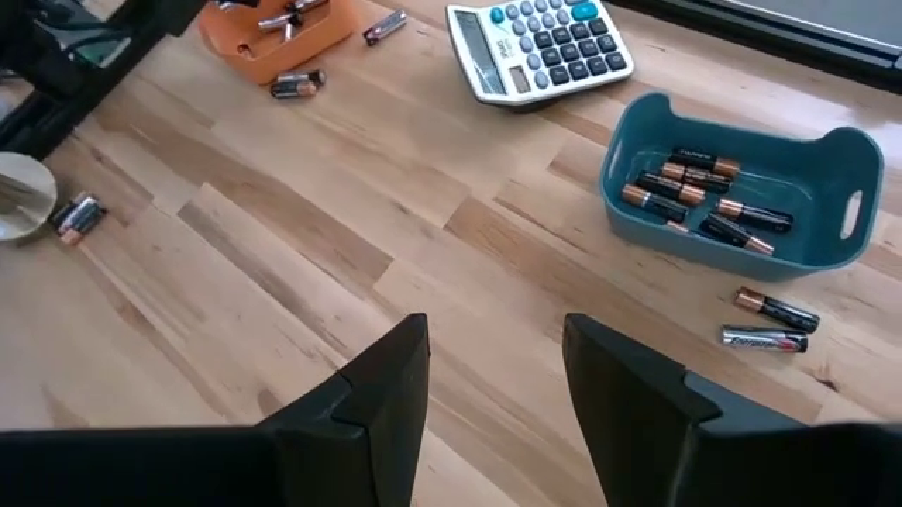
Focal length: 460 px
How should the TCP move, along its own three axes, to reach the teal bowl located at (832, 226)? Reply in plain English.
Measured from the fingertips in gripper coordinates, the teal bowl located at (832, 226) lies 9.3 inches to the right, 1.3 inches down and 7.6 inches forward.
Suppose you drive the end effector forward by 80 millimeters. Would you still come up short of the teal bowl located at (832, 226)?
yes
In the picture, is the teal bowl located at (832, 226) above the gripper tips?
Yes.
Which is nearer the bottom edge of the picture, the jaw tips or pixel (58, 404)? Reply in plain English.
Pixel (58, 404) is nearer the bottom of the picture than the jaw tips.
